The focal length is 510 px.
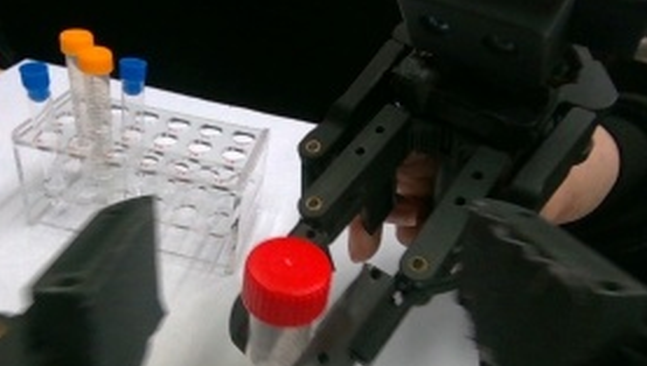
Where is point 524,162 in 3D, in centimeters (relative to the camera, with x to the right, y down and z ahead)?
(6.1, -0.6, 16.6)

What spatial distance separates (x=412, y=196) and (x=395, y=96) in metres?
0.04

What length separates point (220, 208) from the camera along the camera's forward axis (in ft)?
1.04

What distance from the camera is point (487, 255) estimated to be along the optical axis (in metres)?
0.09

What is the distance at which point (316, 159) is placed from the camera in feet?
0.56

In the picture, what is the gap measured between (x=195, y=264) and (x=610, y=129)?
0.25 meters

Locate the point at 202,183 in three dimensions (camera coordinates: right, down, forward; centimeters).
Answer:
(-7.5, 0.0, 30.7)

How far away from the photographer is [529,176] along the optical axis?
0.15m

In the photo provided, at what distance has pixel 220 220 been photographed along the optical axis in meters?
0.32

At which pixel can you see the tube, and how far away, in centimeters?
[279, 343], 12.5 centimeters

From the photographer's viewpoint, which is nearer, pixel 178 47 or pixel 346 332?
pixel 346 332

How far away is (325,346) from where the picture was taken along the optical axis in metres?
0.13

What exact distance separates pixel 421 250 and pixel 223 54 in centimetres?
96.7

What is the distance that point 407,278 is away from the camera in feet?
0.46

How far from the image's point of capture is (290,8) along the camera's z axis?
37.63 inches

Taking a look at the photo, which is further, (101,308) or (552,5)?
(552,5)

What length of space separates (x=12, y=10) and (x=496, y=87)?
1.35m

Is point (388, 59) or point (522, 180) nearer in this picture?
point (522, 180)
